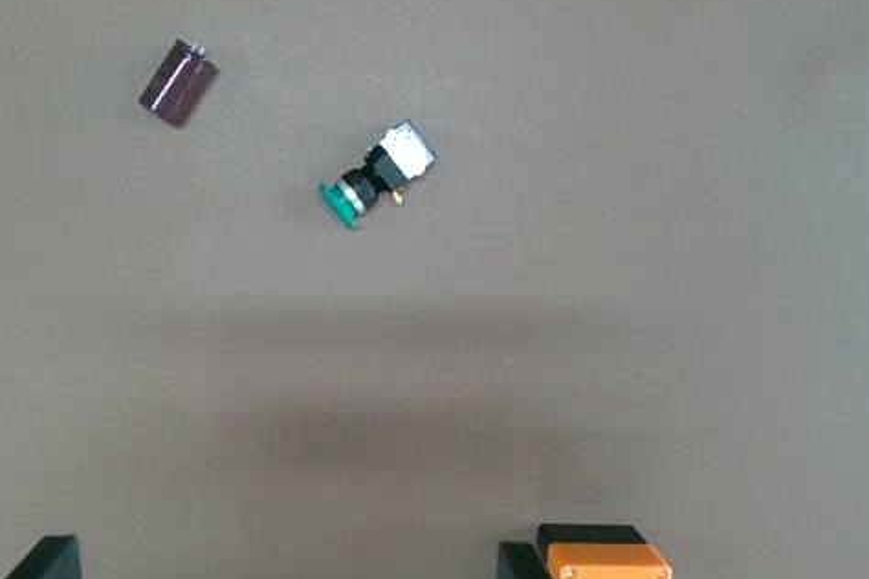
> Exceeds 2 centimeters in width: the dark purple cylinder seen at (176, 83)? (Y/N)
Y.
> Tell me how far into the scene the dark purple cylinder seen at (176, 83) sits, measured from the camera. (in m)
0.48
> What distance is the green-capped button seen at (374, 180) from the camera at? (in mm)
490
